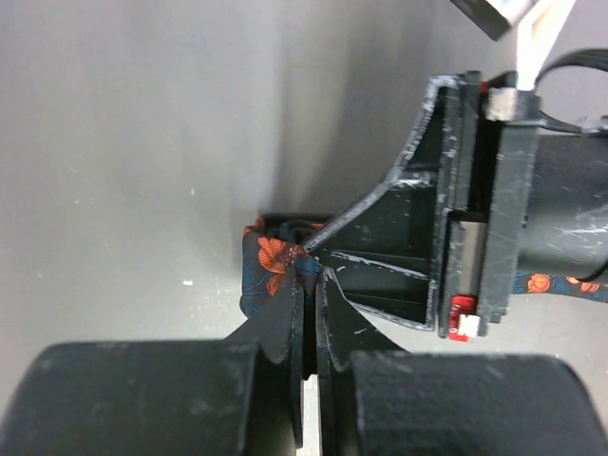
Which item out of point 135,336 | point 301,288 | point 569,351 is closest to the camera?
point 301,288

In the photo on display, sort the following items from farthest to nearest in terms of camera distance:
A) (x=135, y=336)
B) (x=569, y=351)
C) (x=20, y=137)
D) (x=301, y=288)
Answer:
(x=569, y=351) → (x=135, y=336) → (x=20, y=137) → (x=301, y=288)

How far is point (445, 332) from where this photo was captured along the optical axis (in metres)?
0.146

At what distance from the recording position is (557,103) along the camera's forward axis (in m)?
0.240

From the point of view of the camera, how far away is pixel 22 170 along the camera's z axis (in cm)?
16.4

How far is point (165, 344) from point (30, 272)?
185 mm

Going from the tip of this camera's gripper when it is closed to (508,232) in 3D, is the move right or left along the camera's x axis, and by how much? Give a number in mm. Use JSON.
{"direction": "right", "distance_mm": 67}

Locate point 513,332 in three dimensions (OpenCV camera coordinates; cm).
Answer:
(15.9, 8.1, 28.6)

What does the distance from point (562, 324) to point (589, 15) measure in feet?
0.741

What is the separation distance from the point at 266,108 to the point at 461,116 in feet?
0.319

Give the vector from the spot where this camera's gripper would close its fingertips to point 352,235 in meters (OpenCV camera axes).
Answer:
(0.019, -0.016, 0.019)

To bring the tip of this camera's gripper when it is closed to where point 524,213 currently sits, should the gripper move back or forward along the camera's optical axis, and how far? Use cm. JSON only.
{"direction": "back", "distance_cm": 2.7}

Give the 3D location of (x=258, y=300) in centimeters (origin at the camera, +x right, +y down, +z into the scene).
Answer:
(-2.1, 3.0, 15.6)

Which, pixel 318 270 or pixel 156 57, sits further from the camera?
pixel 156 57

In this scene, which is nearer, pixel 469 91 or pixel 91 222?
pixel 469 91

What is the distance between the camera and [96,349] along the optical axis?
0.112ft

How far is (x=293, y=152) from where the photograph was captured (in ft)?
0.647

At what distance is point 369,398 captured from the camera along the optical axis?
3.1 cm

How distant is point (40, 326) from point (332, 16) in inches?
8.39

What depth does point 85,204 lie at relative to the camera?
0.573 ft

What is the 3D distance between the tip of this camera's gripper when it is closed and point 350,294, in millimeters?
35

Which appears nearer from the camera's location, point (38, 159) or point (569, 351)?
point (38, 159)

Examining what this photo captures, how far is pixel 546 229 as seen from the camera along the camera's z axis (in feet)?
0.431

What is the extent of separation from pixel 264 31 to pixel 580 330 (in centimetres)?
33.7

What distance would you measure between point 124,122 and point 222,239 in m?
0.073

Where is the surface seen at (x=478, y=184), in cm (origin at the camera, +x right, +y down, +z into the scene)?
(6.4, -1.7, 13.9)

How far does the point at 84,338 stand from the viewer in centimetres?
19.1
